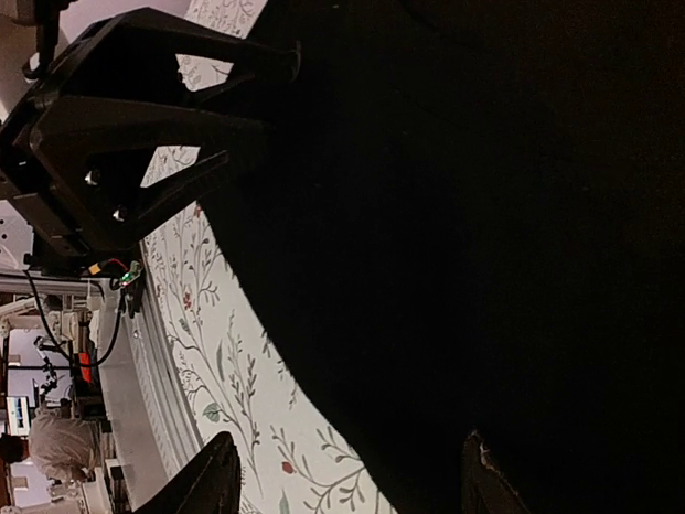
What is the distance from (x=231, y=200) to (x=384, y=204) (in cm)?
13.2

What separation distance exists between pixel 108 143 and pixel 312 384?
0.13 meters

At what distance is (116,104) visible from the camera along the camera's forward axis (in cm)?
9.6

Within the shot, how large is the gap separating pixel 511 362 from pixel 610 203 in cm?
5.1

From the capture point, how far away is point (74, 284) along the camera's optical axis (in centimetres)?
65.3

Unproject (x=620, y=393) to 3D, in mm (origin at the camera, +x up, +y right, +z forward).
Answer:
(-34, 69, 72)

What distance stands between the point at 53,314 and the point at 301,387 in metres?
1.32

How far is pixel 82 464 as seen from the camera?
6.137 ft

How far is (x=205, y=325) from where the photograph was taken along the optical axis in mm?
258

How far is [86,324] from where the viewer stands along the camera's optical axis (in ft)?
3.66

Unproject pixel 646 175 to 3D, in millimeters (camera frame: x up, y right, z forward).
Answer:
(20, 76, 71)

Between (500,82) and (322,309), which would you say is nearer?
(500,82)

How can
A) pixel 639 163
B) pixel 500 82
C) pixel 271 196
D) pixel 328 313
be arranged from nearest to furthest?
pixel 639 163 → pixel 500 82 → pixel 328 313 → pixel 271 196

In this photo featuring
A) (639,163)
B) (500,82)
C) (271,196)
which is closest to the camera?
(639,163)

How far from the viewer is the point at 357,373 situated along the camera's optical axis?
0.459 ft

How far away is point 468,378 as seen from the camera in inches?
4.16

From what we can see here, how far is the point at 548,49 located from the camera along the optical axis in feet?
0.30

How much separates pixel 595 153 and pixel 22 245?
0.51 meters

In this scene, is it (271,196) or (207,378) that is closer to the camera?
(271,196)

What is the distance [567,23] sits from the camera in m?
0.09

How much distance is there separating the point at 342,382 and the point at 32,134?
0.14m

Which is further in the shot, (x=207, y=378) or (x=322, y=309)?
(x=207, y=378)

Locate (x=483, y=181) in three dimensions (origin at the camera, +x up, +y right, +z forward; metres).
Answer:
(0.023, 0.043, 0.107)
